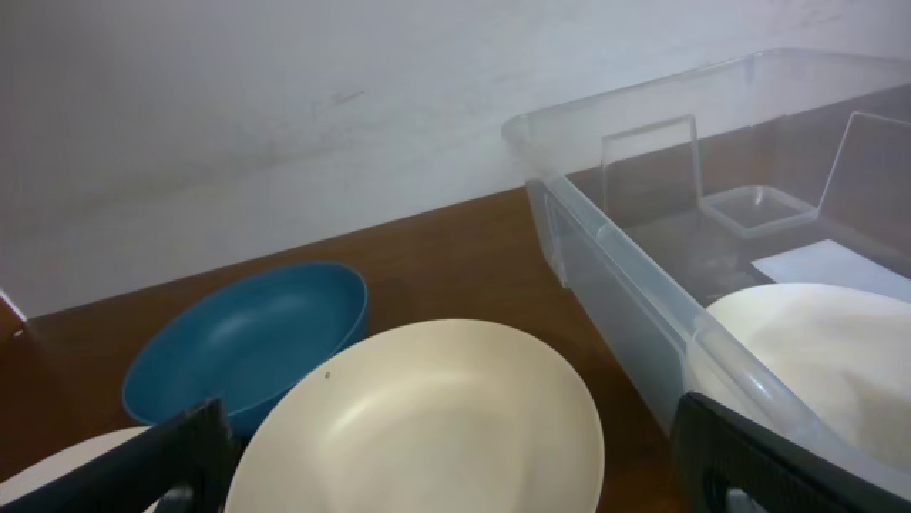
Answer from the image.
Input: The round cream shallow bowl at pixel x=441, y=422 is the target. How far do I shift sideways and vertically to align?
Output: 0.4 inches to the left / 6.6 inches down
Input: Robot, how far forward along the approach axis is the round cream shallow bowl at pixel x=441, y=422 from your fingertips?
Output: 6.4 inches
